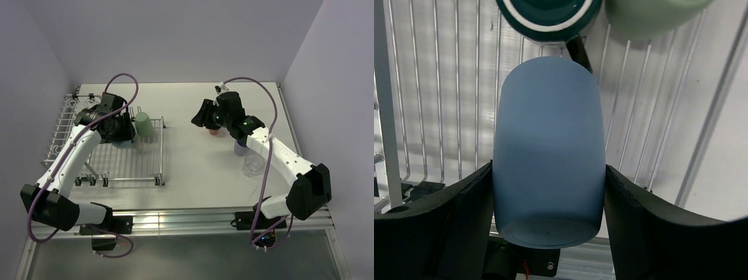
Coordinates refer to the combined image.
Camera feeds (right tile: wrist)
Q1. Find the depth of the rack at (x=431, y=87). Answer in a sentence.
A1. From the lens, the rack at (x=431, y=87) is about 12.4 in away.

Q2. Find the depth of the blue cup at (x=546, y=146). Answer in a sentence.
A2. From the lens, the blue cup at (x=546, y=146) is about 4.5 in away.

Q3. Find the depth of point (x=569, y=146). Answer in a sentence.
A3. From the lens, point (x=569, y=146) is about 4.6 in away.

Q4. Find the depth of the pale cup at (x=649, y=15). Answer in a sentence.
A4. From the lens, the pale cup at (x=649, y=15) is about 6.4 in away.

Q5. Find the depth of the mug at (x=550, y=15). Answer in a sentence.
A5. From the lens, the mug at (x=550, y=15) is about 6.4 in away.

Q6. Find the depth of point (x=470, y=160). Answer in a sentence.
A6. From the lens, point (x=470, y=160) is about 13.9 in away.

